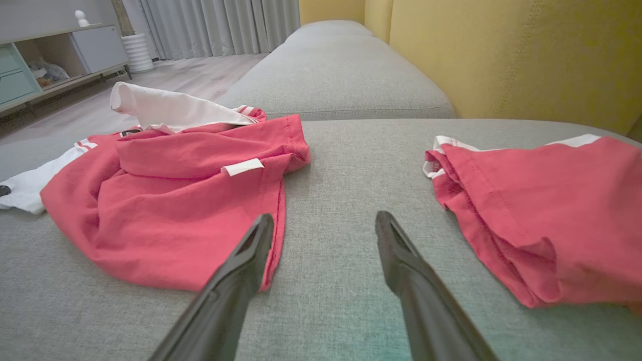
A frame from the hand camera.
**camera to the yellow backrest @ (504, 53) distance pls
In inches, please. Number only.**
17.5

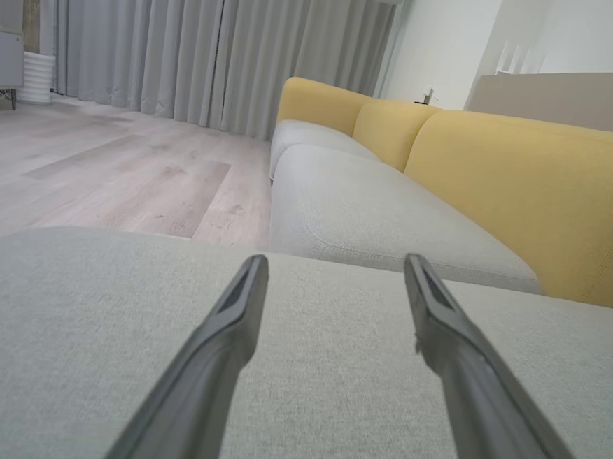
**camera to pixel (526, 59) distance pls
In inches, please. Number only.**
65.2

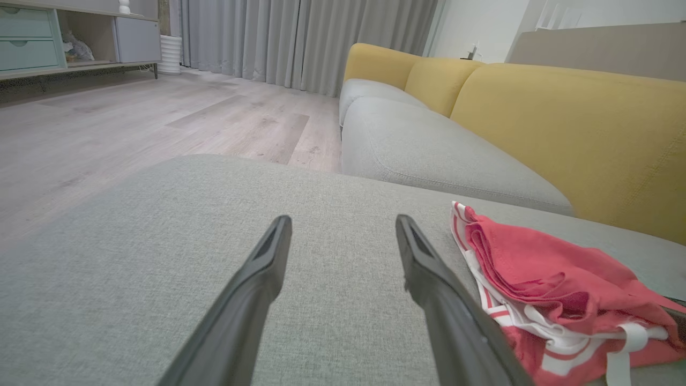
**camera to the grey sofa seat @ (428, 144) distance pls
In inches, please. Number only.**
28.6

